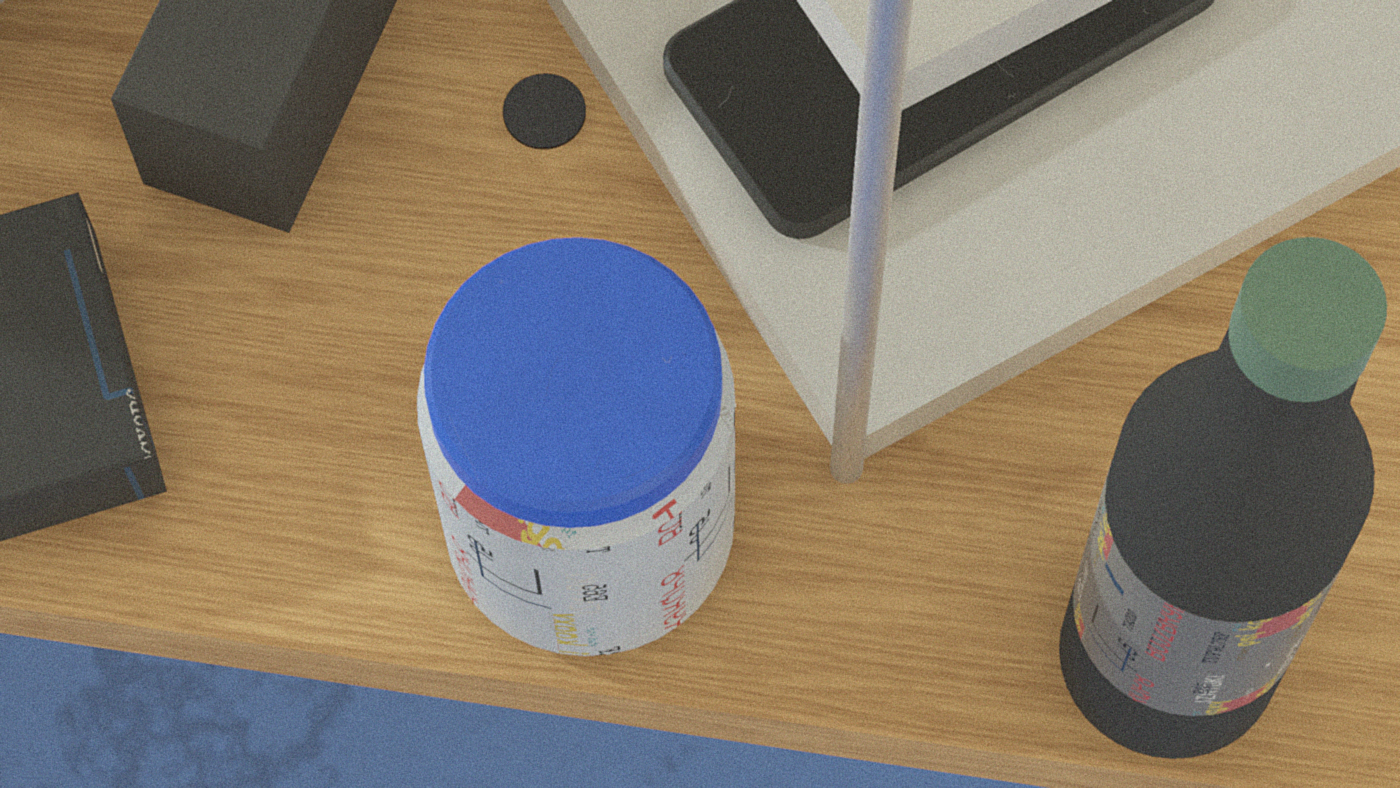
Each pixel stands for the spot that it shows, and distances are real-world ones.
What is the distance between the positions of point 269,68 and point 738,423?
164mm

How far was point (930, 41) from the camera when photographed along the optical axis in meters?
0.677

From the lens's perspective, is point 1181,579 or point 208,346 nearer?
point 1181,579

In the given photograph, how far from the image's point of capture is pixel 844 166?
889 millimetres

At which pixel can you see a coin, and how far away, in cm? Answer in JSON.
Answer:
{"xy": [544, 111], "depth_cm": 92.3}

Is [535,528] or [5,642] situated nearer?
[535,528]

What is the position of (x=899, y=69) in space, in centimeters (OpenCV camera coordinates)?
(4.2, -6.8, 66.0)

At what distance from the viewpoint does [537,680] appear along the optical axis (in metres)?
0.859

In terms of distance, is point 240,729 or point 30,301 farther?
point 240,729

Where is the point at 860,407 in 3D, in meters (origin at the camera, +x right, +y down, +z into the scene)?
(0.042, 0.004, 0.829)

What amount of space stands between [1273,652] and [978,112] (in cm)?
19.9

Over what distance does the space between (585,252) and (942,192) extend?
14.8 centimetres

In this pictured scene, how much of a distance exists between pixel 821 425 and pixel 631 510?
12.7 centimetres

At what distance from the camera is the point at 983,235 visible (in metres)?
0.889

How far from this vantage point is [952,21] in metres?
0.679

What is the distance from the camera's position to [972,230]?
2.920 ft

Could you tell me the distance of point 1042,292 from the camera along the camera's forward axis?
88.2cm

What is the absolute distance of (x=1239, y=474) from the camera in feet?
2.275
